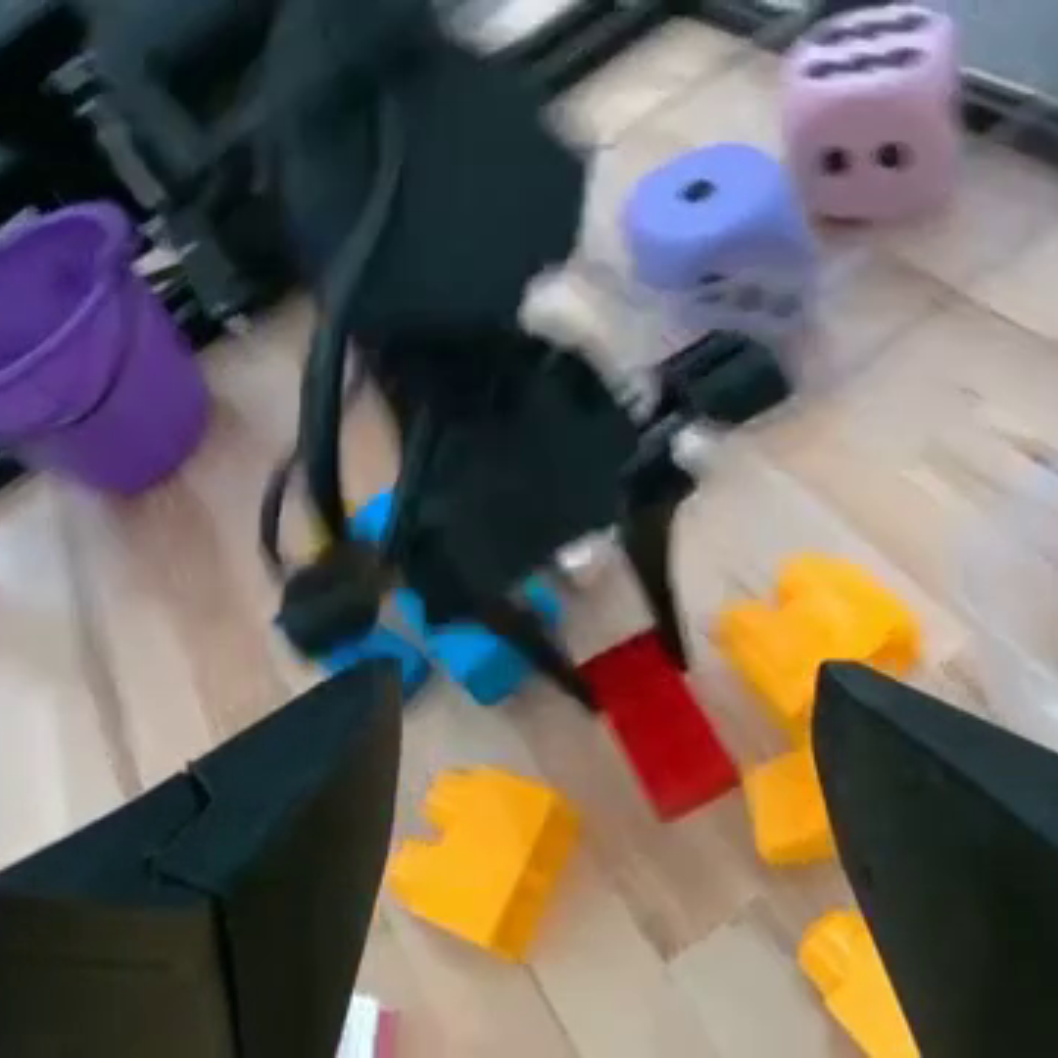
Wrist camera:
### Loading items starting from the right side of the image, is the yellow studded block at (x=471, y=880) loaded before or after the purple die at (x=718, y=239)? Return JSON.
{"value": "after"}

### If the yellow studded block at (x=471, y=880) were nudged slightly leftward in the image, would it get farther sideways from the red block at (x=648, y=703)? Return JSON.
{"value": "yes"}

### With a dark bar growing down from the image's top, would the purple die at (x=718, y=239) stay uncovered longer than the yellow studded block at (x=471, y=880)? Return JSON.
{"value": "no"}

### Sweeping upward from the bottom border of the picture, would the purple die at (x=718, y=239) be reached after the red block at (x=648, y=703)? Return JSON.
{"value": "yes"}

